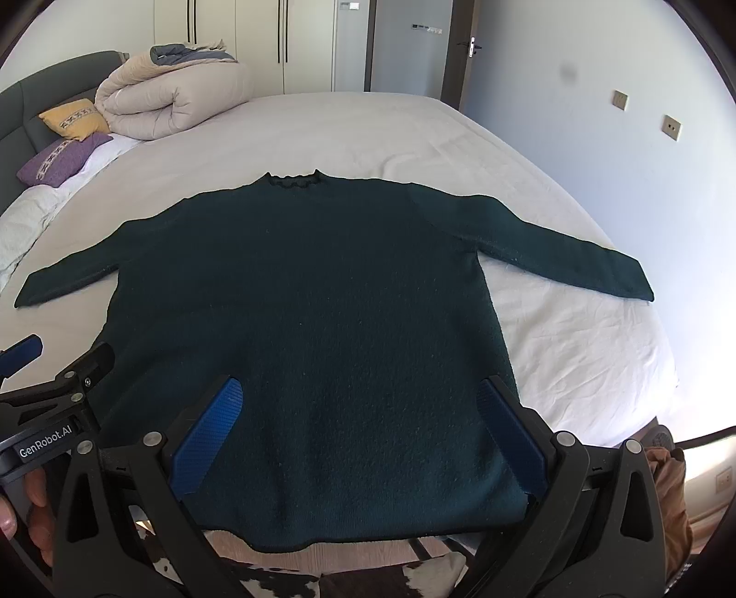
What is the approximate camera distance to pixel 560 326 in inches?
12.75

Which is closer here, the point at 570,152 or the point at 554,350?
the point at 554,350

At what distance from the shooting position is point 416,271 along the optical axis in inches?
14.72

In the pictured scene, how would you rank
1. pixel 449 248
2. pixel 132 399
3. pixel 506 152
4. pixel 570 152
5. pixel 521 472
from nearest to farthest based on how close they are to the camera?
1. pixel 521 472
2. pixel 132 399
3. pixel 449 248
4. pixel 506 152
5. pixel 570 152

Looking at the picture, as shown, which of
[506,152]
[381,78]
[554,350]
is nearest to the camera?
[554,350]

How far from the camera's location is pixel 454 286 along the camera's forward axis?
35.9 centimetres

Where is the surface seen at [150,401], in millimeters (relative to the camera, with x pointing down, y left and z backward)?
(110, 235, -234)

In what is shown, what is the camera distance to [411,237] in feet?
1.378

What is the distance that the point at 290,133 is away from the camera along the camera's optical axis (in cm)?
83.4

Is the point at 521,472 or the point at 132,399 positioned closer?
the point at 521,472

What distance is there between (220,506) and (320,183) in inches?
22.07

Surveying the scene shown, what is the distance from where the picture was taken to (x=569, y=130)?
1039 millimetres

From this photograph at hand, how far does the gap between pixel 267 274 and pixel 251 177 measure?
373 mm

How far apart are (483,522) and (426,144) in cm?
92.8

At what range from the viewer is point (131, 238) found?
1.440 ft

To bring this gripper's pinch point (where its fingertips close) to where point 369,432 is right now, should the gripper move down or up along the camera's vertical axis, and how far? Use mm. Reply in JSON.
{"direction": "down", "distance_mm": 82}

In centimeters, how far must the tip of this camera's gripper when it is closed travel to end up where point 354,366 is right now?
15.6

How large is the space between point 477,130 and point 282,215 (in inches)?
36.71

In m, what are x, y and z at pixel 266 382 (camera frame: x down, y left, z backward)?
(0.081, 0.098, -0.265)

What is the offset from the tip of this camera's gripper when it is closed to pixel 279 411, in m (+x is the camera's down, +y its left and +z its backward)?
(0.068, 0.081, -0.118)

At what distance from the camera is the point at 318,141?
0.768 metres

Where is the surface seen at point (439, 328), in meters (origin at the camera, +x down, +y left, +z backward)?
(0.031, -0.086, -0.315)

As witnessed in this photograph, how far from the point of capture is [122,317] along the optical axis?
319 millimetres

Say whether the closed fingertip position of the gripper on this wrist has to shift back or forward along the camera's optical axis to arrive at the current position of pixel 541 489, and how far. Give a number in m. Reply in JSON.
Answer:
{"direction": "back", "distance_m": 0.073}

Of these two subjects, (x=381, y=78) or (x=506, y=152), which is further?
(x=381, y=78)

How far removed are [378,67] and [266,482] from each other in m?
3.307

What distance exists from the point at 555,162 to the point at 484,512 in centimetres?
173.5
